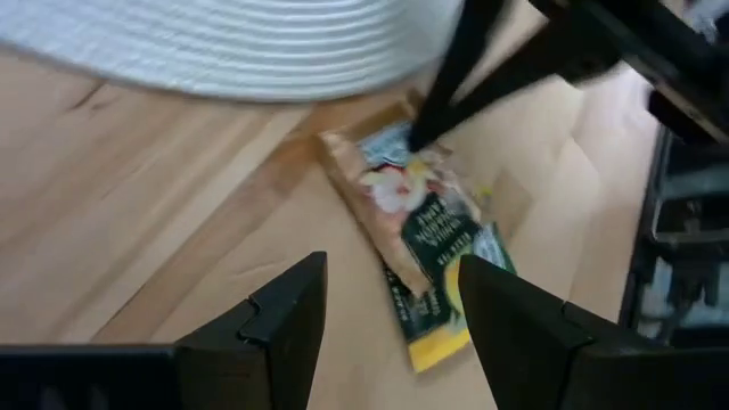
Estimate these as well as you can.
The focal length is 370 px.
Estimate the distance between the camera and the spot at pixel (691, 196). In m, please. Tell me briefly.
Around 0.252 m.
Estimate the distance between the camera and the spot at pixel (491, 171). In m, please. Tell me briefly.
Around 0.197 m.
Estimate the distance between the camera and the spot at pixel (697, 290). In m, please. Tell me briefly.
Around 0.224 m.
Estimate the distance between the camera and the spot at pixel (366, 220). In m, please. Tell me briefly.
Around 0.151 m.
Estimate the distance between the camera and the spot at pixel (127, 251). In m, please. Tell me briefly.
Around 0.108 m.
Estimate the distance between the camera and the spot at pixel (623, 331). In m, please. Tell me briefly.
Around 0.064 m.
